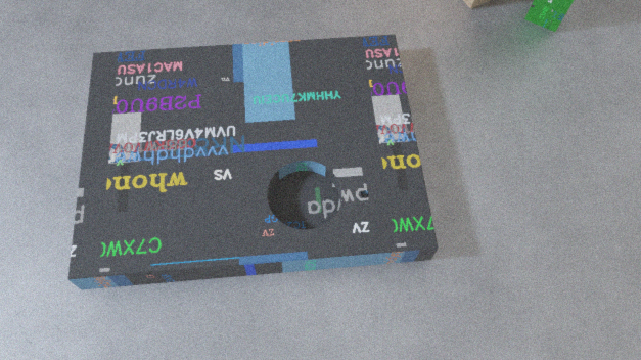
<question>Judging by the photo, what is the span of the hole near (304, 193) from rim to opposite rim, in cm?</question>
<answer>3.6</answer>
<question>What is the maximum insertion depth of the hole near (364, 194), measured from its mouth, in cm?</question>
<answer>0.5</answer>
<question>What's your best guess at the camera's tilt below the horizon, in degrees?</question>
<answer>65</answer>
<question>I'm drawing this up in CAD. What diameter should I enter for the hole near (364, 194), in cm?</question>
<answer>0.4</answer>
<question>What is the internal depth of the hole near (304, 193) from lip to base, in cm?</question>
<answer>1.1</answer>
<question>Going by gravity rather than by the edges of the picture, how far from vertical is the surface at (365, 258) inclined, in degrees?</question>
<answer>2</answer>
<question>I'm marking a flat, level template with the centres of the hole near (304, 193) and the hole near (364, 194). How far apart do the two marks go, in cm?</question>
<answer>2.9</answer>
